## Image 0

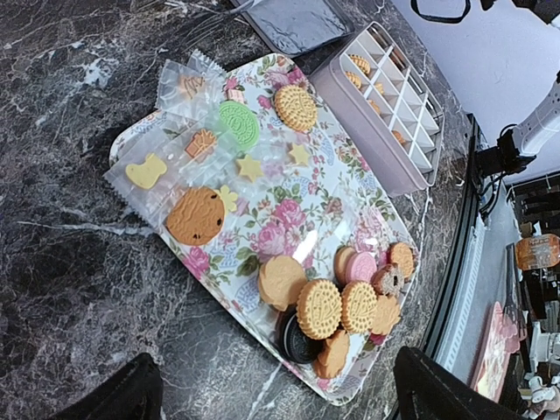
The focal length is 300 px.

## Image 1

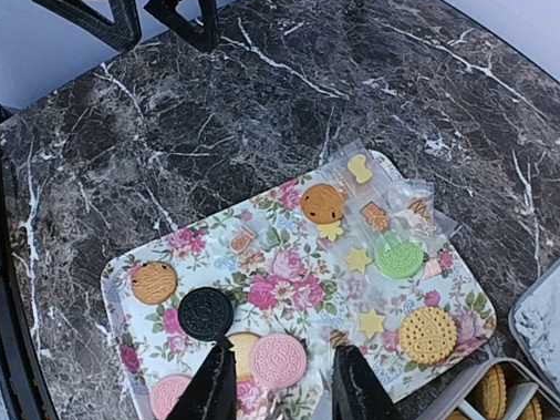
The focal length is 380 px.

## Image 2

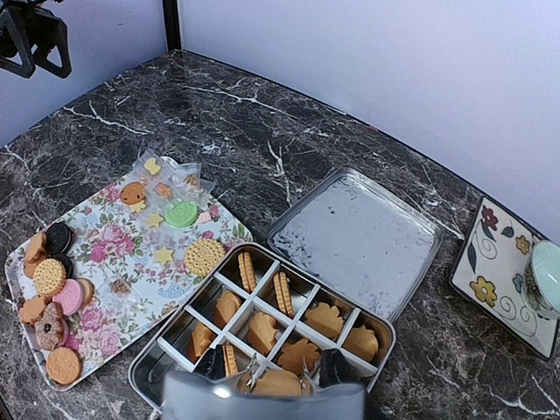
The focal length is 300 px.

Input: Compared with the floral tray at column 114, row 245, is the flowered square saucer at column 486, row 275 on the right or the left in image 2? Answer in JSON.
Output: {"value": "right"}
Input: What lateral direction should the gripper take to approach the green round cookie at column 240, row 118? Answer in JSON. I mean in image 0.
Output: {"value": "left"}
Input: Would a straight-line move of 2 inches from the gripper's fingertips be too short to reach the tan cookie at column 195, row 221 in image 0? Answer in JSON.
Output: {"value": true}
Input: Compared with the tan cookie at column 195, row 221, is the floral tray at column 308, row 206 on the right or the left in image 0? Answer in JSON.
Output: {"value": "right"}
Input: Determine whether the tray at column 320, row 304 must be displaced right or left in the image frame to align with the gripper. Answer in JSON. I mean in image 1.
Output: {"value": "left"}
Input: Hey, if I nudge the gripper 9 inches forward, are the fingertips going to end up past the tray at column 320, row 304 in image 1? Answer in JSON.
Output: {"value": true}
